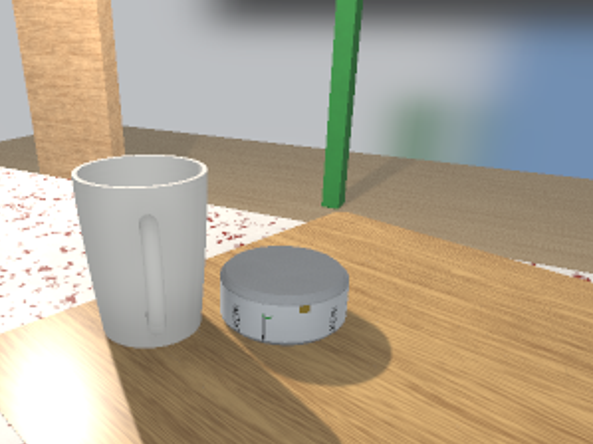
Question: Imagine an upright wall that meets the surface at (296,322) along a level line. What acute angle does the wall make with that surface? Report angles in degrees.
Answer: 0 degrees

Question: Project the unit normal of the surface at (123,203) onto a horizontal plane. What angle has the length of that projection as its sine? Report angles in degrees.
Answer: 89 degrees

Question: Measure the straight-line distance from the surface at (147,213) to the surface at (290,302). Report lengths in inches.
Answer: 4 inches

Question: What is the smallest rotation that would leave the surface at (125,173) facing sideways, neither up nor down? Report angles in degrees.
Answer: 1 degree

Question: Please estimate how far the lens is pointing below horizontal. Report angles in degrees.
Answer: 20 degrees

